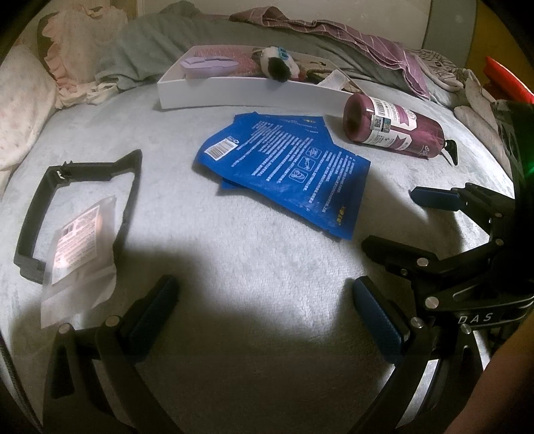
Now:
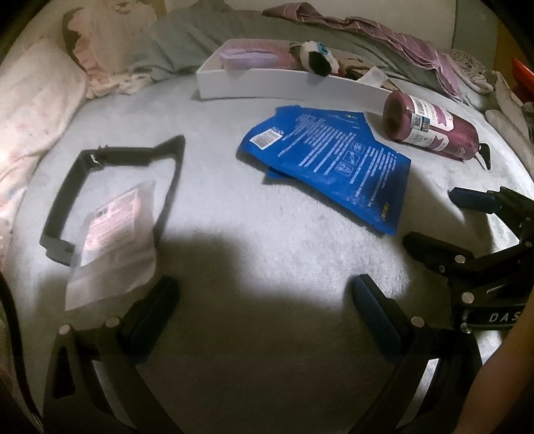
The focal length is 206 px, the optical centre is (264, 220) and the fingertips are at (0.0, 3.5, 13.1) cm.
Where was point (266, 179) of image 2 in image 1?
[220, 190]
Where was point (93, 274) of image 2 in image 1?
[62, 291]
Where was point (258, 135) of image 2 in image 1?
[213, 145]
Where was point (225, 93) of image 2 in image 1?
[185, 102]
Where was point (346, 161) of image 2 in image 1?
[301, 167]
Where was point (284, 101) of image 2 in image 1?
[243, 108]
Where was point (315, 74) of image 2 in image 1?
[274, 80]
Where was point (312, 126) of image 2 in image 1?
[268, 134]
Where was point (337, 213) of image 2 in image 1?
[290, 218]
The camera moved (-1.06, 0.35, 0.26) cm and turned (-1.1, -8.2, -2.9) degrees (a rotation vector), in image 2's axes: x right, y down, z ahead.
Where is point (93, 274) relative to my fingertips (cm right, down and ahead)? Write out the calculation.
In image 1: (62, 291)
Lens distortion: too large to triangulate
Estimated depth ≈ 8.3 cm
Right of the camera ≈ -9.7 cm
Down from the camera ≈ 3.0 cm
Offset = (right, down, depth) − fingertips = (-9.7, 3.0, 8.3) − (0.0, 3.5, 13.1) = (-9.7, -0.5, -4.8) cm
Between the fingers? no
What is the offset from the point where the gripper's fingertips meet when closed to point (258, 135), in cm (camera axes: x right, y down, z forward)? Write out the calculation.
In image 1: (213, 145)
Lens distortion: too large to triangulate
Estimated depth ≈ 14.7 cm
Right of the camera ≈ -0.5 cm
Down from the camera ≈ -6.5 cm
Offset = (right, down, depth) − fingertips = (-0.5, -6.5, 14.7) − (0.0, 3.5, 13.1) = (-0.5, -10.0, 1.6) cm
Between the fingers? no
